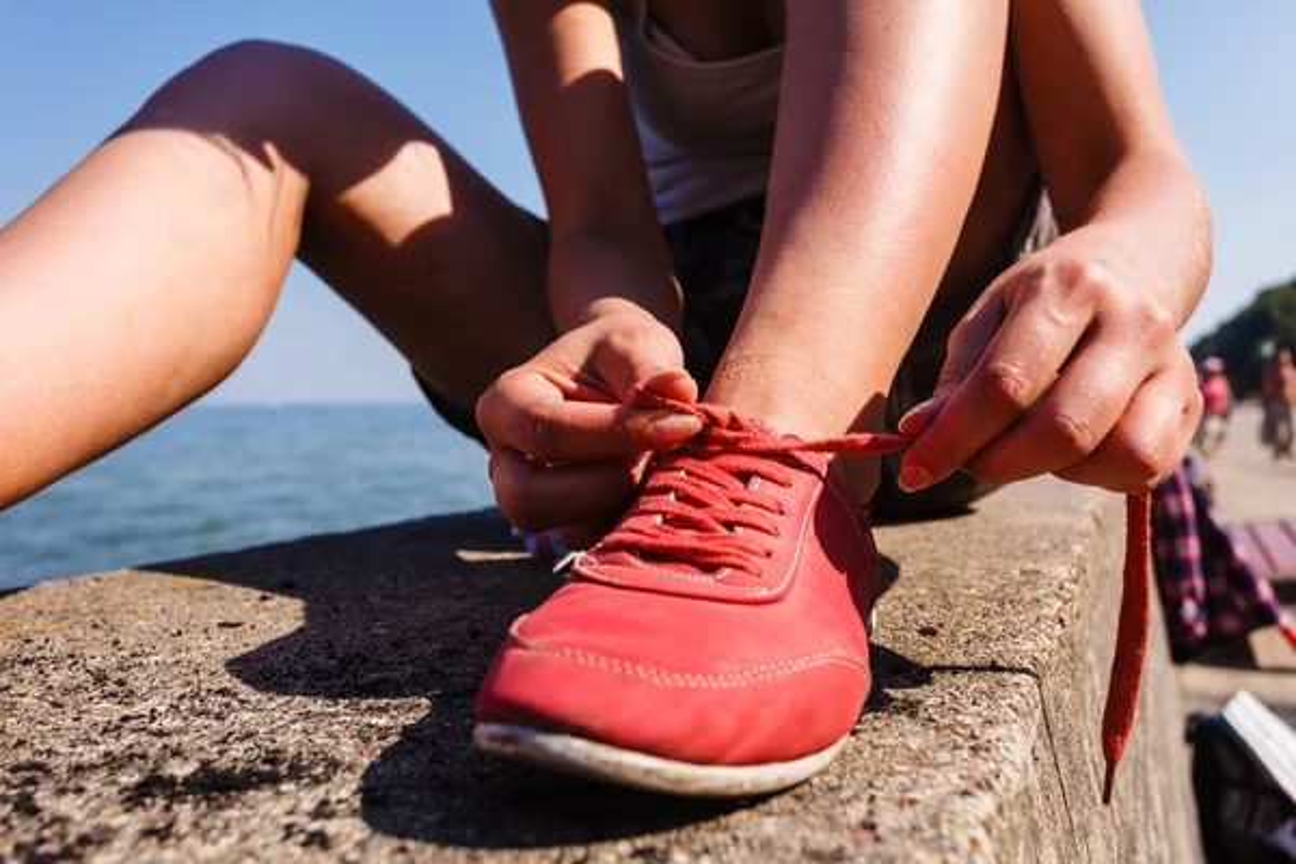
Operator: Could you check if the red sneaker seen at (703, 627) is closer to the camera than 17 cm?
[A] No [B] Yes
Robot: A
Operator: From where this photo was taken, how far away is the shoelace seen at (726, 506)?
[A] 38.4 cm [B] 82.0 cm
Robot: A
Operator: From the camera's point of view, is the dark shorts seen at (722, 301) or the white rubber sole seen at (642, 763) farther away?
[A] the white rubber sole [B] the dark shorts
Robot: B
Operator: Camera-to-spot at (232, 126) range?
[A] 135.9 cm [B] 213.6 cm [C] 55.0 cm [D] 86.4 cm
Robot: C
